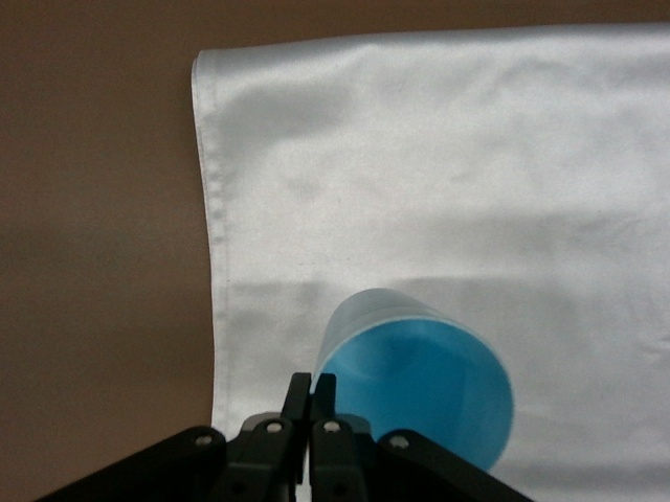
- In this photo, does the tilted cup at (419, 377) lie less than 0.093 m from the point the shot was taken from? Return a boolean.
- false
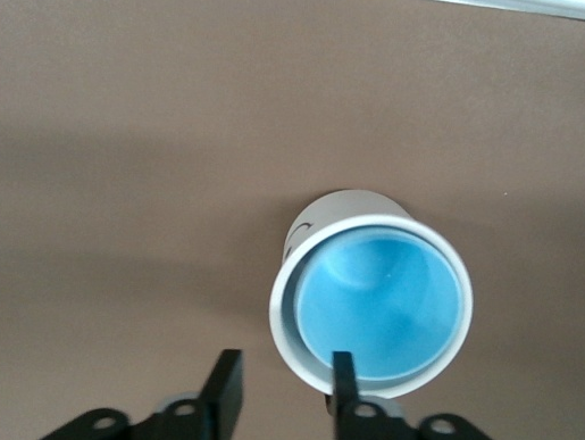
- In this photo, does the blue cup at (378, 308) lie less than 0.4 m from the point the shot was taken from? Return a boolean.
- true
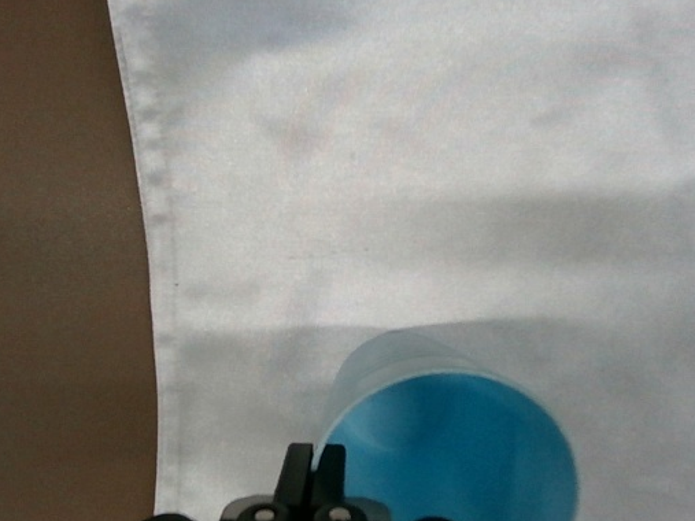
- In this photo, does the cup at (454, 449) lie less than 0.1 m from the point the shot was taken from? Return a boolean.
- false
